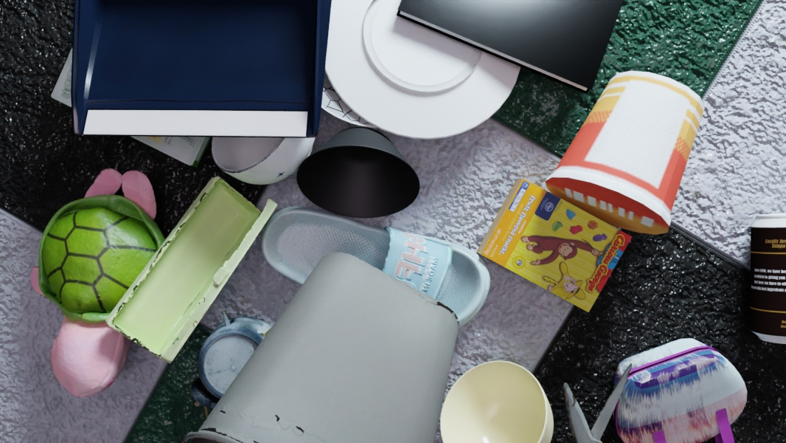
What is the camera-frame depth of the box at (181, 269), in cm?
67.8
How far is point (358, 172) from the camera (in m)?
0.665
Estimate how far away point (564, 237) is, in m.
0.690
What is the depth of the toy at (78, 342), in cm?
70.7
